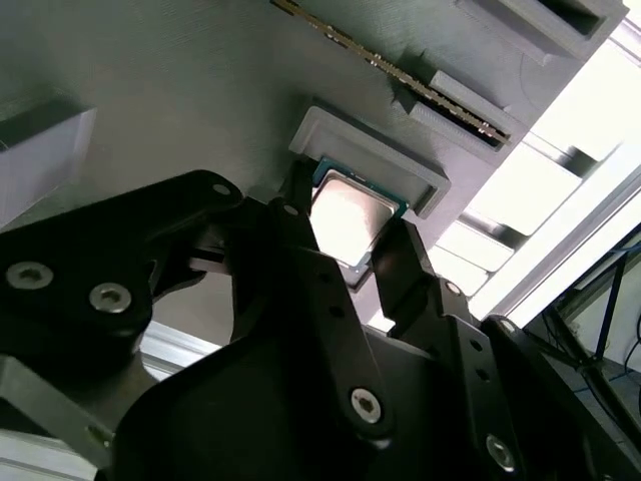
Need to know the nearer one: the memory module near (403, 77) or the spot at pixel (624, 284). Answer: the memory module near (403, 77)
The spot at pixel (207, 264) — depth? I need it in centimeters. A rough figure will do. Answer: 11 centimeters
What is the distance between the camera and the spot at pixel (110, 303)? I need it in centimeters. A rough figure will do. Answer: 7 centimeters
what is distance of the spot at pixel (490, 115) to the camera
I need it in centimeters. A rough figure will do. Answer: 12 centimeters
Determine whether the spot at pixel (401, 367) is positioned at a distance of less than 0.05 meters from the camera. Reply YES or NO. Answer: NO
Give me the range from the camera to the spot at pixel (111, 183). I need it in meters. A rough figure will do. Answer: 0.16 meters
